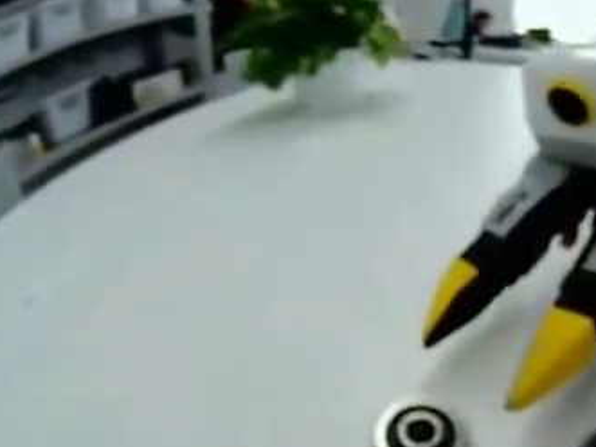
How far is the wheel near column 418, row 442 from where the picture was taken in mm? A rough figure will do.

approximately 135 millimetres

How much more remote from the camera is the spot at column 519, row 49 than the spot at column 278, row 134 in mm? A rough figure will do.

approximately 2379 millimetres

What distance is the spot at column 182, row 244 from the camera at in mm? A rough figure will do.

approximately 374 millimetres

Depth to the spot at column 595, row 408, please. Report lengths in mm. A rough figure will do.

approximately 136 millimetres

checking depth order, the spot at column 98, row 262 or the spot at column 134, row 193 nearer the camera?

the spot at column 98, row 262

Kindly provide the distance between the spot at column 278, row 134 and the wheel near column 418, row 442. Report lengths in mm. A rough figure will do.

approximately 595 millimetres

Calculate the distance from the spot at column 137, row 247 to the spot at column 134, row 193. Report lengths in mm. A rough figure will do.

approximately 196 millimetres

